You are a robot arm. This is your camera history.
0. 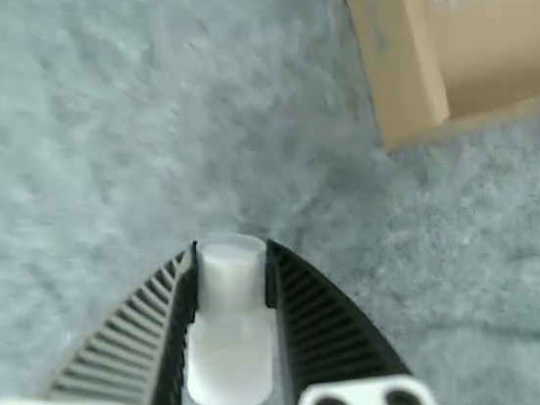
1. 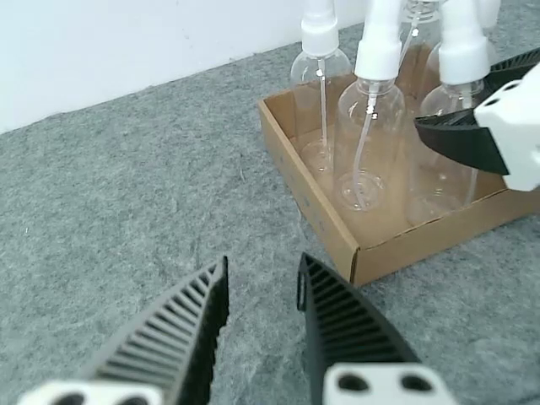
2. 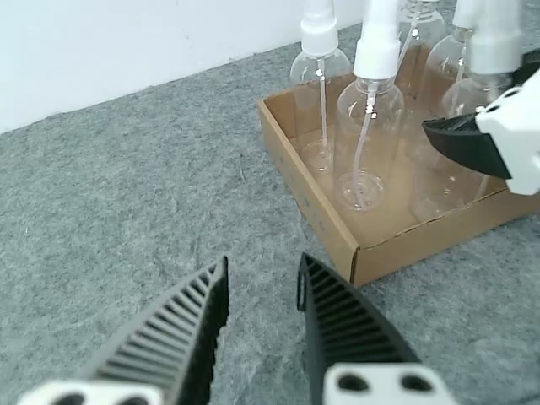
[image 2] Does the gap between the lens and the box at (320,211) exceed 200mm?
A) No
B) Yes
B
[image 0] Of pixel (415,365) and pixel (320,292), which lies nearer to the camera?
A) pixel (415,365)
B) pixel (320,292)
B
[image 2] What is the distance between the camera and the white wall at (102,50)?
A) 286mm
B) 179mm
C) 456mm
C
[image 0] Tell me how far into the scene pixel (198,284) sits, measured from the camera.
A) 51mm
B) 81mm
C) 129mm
C
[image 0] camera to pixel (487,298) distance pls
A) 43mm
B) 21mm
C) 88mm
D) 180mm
D
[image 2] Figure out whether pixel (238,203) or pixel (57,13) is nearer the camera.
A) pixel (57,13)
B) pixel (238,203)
B
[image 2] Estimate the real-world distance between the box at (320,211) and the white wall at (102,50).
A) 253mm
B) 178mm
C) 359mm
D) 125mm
C
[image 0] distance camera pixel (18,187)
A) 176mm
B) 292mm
A
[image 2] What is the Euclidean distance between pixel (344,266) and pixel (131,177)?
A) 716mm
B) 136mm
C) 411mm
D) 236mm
D
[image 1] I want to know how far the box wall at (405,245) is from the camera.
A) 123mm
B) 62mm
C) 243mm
C
